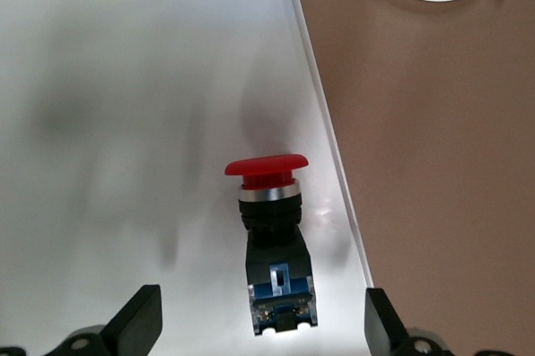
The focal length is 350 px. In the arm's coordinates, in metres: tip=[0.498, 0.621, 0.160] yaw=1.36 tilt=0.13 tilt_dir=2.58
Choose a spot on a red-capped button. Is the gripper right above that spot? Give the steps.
Red-capped button: at (264, 172)
Where the gripper would land: (266, 291)
Error right in the image: about -0.001 m
Error up in the image: about 0.059 m
Image right, in the arm's axes = (cos(yaw), sin(yaw)) = (cos(1.36), sin(1.36)) = (0.209, 0.978)
Image up, in the arm's axes = (-sin(yaw), cos(yaw)) = (-0.978, 0.209)
Move = error right * image right + error up * image up = -0.001 * (0.209, 0.978) + 0.059 * (-0.978, 0.209) = (-0.058, 0.011) m
Target = tip + move = (0.498, 0.621) + (-0.058, 0.011) = (0.440, 0.632) m
Distance to move = sqrt((-0.058)^2 + 0.011^2) = 0.059 m
Lined up (within 0.02 m)? 0.059 >= 0.02, so no
